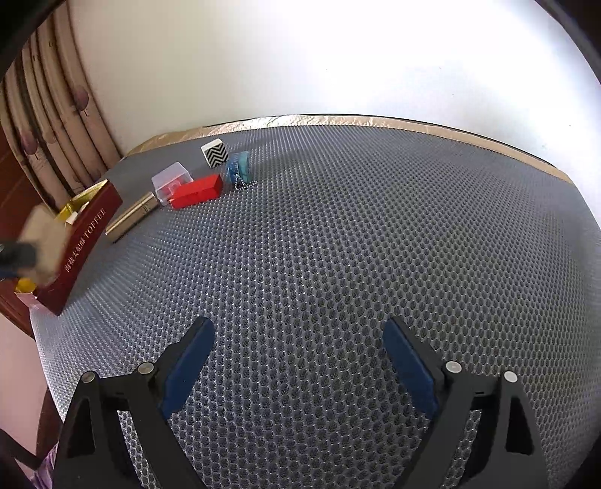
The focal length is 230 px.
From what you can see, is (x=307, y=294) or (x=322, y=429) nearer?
(x=322, y=429)

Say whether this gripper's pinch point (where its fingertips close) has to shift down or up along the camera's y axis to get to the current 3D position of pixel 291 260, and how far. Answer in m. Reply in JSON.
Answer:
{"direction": "up", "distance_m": 0.033}

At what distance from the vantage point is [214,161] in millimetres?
284

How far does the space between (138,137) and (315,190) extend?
0.80 meters

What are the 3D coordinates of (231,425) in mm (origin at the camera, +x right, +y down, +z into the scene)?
(-37, 92, 96)

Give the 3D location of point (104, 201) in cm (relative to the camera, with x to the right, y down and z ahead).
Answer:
(-30.2, -8.3, 25.6)

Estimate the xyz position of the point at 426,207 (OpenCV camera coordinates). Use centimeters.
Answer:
(10.7, -4.1, 17.1)

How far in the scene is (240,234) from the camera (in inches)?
7.34

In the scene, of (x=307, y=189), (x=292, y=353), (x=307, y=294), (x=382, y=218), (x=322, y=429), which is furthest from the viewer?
(x=307, y=189)

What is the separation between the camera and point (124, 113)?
1.723ft

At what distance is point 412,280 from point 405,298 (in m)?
0.01

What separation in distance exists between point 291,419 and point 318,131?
33.5cm

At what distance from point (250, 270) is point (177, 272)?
2.66 inches

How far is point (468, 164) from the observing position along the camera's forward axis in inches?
8.05

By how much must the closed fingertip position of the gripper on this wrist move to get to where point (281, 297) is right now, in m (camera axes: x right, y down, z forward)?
(-0.013, -0.010, 0.014)

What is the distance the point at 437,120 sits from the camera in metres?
0.30

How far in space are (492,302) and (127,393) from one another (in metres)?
0.19

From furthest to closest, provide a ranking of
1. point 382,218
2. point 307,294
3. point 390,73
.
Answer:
point 390,73 → point 382,218 → point 307,294

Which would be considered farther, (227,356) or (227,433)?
(227,356)

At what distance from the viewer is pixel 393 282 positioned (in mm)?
135

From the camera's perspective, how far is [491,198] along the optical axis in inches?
6.51

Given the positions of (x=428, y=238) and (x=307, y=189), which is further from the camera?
(x=307, y=189)

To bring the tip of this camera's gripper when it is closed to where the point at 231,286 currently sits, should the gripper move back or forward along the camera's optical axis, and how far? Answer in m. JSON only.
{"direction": "forward", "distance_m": 0.028}

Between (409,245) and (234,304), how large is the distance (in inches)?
4.99

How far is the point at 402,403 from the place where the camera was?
9.1 centimetres

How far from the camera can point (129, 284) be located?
17.3 cm

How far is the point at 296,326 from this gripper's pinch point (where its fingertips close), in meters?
0.006
